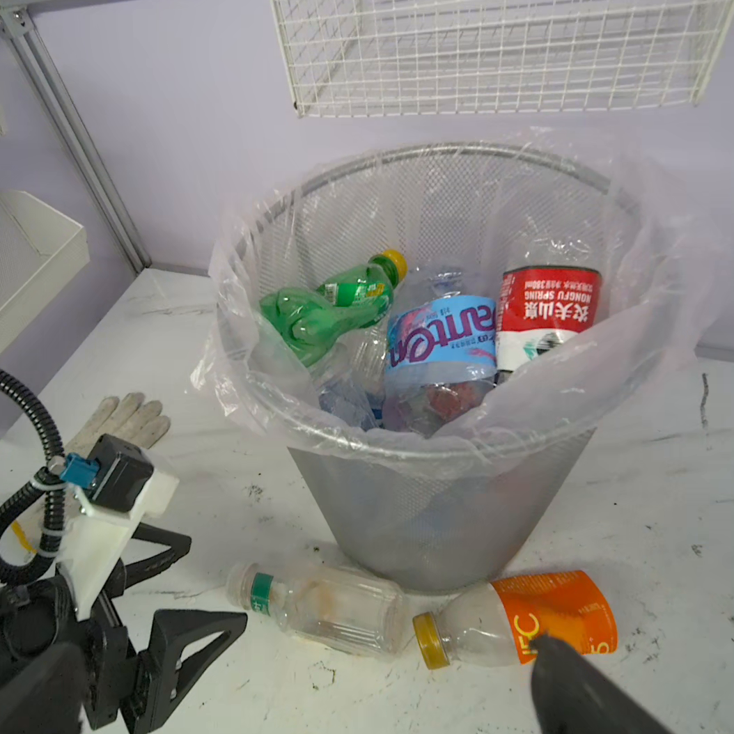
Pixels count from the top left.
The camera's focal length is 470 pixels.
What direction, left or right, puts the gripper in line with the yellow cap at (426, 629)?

Right for the yellow cap at (426, 629).

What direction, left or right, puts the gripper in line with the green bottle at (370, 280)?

Right for the green bottle at (370, 280).

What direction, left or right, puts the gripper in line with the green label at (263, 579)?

Left for the green label at (263, 579).

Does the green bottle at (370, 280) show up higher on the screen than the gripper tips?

Yes.

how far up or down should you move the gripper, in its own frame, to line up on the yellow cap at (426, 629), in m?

The up/down move of the end effector in its own frame that lines it up with the yellow cap at (426, 629) is 0.246 metres down.

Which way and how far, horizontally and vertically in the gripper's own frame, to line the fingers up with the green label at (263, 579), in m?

It's 0.030 metres to the left and 0.251 metres down in the gripper's frame.

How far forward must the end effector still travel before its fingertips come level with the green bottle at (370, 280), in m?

0.307 metres from the fingertips.

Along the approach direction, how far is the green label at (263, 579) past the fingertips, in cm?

It's 25.7 centimetres.

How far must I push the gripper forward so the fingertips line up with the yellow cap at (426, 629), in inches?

About 7.9 inches, forward only.

